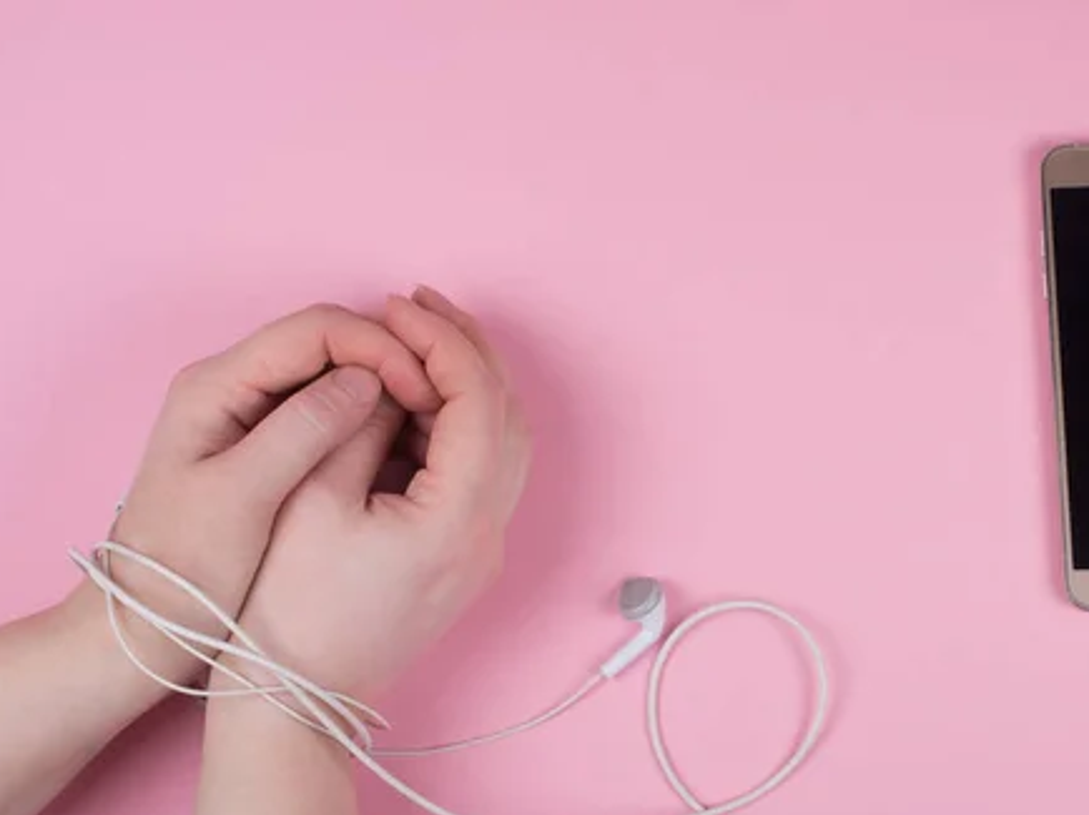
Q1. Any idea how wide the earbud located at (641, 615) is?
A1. 1.5 cm

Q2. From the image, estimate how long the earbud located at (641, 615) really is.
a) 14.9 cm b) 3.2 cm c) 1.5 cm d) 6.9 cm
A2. b

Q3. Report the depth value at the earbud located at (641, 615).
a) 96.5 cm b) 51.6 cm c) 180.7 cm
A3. b

